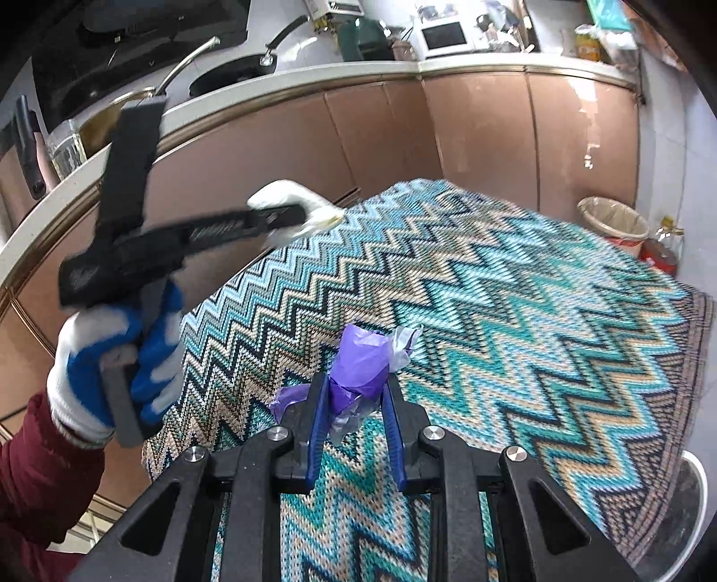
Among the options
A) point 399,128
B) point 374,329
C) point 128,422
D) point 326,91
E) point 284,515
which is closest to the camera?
point 128,422

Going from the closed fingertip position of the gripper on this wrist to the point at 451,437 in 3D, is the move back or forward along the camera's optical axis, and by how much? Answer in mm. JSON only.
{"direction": "back", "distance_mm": 57}

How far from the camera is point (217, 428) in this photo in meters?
0.231

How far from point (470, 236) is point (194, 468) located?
35.9 centimetres

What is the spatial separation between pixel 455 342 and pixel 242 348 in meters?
0.233

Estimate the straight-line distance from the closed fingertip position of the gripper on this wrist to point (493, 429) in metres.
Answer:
0.108

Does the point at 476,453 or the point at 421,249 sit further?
the point at 421,249

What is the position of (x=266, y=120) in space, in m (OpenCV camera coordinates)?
(-0.189, -0.418, 0.471)

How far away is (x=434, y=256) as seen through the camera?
31.6 centimetres

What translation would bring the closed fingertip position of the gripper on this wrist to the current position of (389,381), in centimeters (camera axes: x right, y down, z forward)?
(1.3, -0.8, -1.9)

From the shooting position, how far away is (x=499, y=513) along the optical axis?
0.171 ft

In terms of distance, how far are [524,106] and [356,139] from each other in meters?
0.680

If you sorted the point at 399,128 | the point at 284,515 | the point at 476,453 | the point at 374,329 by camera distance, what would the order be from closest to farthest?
the point at 476,453, the point at 284,515, the point at 374,329, the point at 399,128

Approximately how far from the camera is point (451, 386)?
19.6cm

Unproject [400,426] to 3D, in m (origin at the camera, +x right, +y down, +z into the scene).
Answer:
(0.015, 0.036, 0.081)

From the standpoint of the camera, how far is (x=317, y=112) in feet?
1.826

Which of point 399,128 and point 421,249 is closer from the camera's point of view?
point 421,249

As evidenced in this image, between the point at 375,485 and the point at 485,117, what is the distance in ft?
3.940

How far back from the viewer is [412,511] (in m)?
0.138

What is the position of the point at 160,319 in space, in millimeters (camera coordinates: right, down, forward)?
(-117, 5, 137)

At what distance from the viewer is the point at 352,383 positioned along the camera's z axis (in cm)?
11.2

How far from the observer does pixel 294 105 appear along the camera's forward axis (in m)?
0.503

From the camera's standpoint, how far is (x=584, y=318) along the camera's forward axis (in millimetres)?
186

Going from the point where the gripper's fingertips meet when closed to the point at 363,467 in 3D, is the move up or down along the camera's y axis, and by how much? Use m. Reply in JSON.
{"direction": "down", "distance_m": 0.072}

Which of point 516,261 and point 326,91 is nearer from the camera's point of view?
point 516,261

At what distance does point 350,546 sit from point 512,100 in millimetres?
1234

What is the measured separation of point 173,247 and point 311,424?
0.322ft
